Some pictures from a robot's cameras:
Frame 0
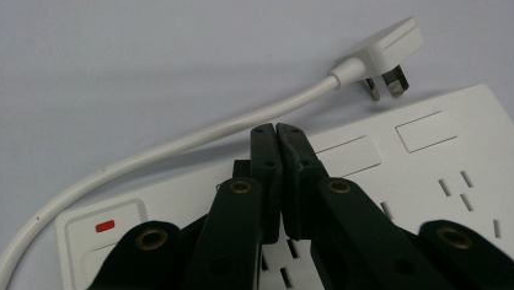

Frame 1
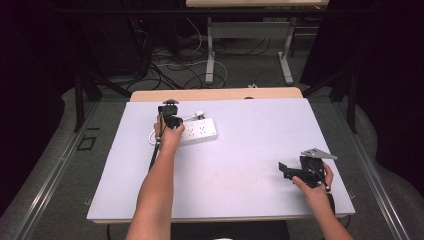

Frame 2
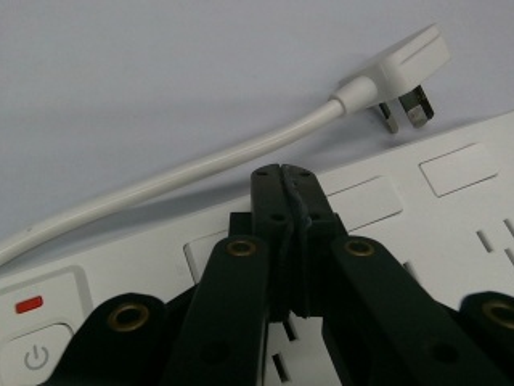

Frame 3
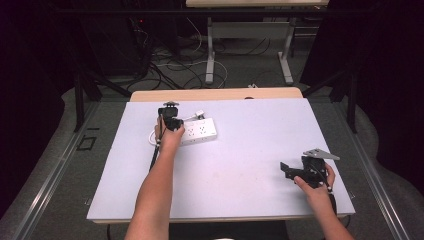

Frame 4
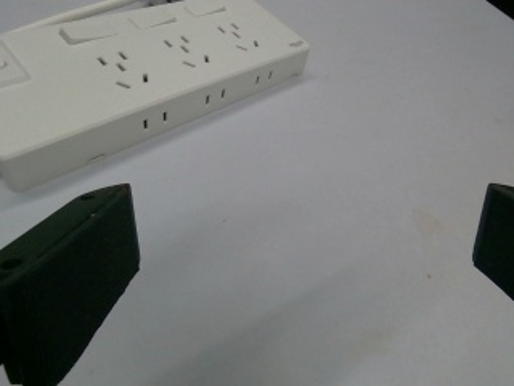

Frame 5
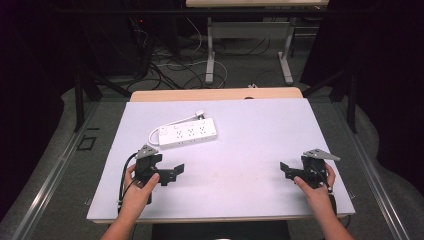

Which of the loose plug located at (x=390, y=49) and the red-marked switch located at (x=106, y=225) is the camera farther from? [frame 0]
The loose plug is farther.
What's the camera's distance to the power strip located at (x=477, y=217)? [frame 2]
4.8 inches, roughly.
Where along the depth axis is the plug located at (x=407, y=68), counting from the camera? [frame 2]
About 5.2 inches.
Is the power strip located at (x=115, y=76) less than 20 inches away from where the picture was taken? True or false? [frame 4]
true
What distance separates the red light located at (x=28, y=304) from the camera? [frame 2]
Roughly 3.7 inches from the viewpoint.
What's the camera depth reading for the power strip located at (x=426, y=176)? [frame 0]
Maybe 4.7 inches.
